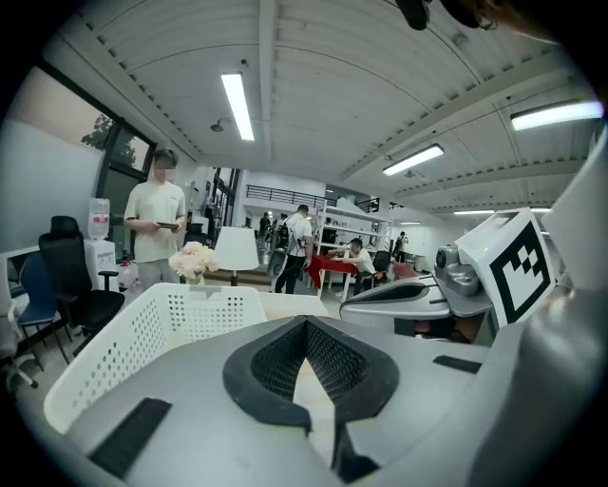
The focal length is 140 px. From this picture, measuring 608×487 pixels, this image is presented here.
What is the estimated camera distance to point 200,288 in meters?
0.298

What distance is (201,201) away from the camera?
9.459 feet

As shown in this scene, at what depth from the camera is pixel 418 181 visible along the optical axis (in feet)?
9.149

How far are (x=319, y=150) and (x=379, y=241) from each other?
276.5 cm

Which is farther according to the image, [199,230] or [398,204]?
[398,204]

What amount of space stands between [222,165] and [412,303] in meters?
4.151

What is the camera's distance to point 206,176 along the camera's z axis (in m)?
3.455

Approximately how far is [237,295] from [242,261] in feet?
0.798

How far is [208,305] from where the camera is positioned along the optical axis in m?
0.304

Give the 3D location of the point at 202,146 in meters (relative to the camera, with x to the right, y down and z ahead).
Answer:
(-2.280, -2.255, 2.459)

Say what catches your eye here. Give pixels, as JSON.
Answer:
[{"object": "basket", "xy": [162, 324]}]

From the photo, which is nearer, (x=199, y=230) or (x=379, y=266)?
(x=199, y=230)

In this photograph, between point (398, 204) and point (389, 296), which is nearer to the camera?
point (389, 296)

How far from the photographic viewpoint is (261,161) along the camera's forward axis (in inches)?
123.99

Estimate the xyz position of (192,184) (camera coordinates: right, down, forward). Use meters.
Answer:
(-2.293, -1.271, 2.388)

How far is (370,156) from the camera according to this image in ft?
7.644

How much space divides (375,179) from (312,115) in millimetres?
2402

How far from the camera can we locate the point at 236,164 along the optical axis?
307.0cm
